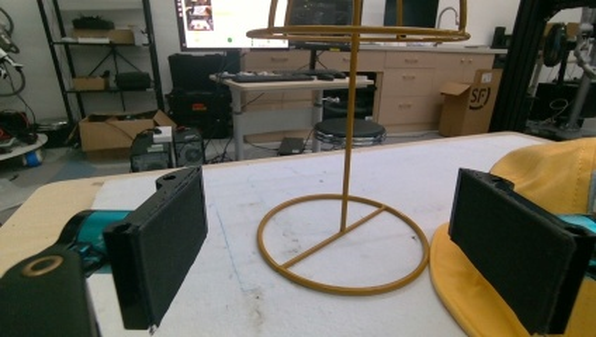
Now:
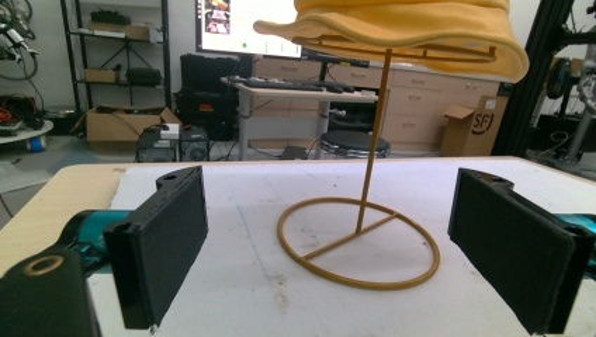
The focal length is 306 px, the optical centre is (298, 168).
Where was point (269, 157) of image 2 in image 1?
[264, 153]
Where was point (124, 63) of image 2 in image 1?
[112, 69]
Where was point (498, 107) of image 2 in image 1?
[494, 80]
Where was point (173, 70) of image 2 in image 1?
[162, 72]
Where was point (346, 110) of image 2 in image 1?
[340, 96]
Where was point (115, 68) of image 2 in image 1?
[104, 74]
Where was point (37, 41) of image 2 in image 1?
[21, 54]
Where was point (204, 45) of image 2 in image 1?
[189, 44]
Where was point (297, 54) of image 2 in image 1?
[284, 44]
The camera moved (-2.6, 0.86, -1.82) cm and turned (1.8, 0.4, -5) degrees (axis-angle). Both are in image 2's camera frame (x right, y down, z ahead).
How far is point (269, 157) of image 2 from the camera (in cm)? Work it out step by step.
Same point in image 1: (264, 153)
Lens distortion: small
With the camera's turn undone = (264, 153) rotated by (-1.8, -0.4, 5) degrees = (263, 160)
Shift in x = 263 − 269 = -6 px, too small to triangulate
Depth by eye ≈ 254.7 cm
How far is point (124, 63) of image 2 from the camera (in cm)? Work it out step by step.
Same point in image 1: (112, 69)
Lens distortion: small
With the camera's turn undone = (112, 69) rotated by (-1.8, -0.4, 5) degrees = (120, 63)
Shift in x = 120 − 124 = -4 px, too small to triangulate
Depth by eye ≈ 277.0 cm
